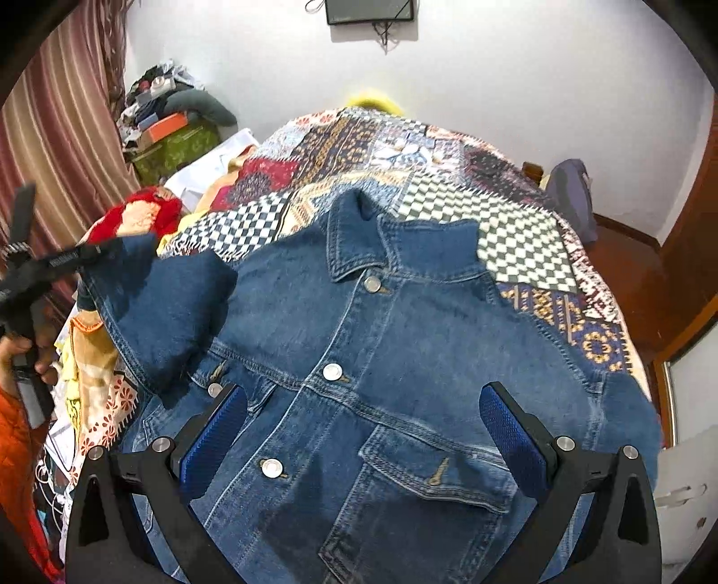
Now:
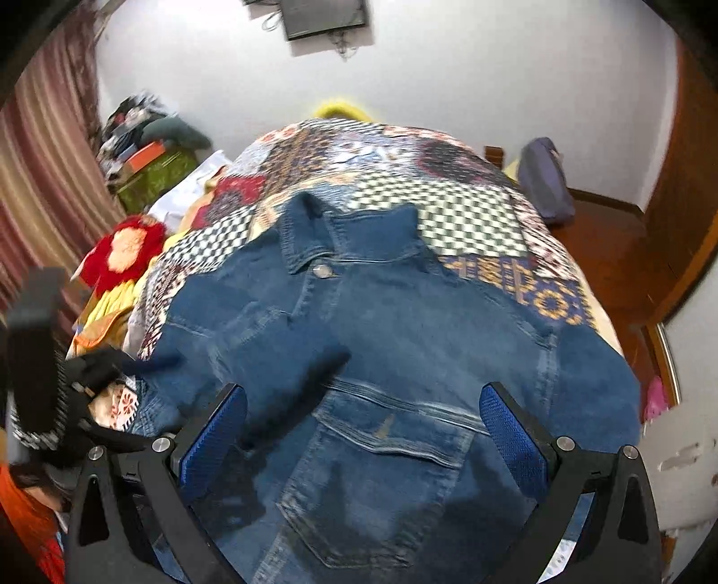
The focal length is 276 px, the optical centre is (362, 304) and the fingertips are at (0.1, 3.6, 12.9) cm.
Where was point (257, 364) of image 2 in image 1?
[292, 383]
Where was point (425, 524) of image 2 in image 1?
[470, 569]
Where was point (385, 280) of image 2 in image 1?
[441, 304]
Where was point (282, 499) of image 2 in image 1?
[326, 549]
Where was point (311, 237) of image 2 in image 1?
[363, 243]
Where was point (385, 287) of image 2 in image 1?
[440, 312]
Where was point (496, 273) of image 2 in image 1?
[548, 308]
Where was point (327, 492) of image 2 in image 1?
[375, 542]
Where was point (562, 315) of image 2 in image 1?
[606, 360]
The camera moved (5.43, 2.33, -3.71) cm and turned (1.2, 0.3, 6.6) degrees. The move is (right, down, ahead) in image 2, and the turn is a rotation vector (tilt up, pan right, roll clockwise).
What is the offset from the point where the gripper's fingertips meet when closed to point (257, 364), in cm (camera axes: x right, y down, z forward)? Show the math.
Same point in image 1: (292, 383)
Lens distortion: too large to triangulate
Depth ≈ 23.4 cm
Right of the camera ≈ -9.5 cm
Down from the camera ≈ 5.5 cm
Offset = (right, down, depth) - fingertips = (-9.5, 5.5, 23.4) - (0.1, 3.6, 12.9) = (-9.6, 1.9, 10.5) cm
Would closing now pinch that exact spot? no
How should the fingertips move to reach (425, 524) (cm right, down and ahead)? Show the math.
Same point in image 1: (470, 569)
Lens distortion: too large to triangulate
Depth ≈ 15.6 cm
Right of the camera ≈ 4.8 cm
Down from the camera ≈ 16.7 cm
Offset = (right, down, depth) - fingertips = (4.8, 16.7, 15.6) - (0.1, 3.6, 12.9) = (4.7, 13.1, 2.7) cm
Would closing now pinch that exact spot? no
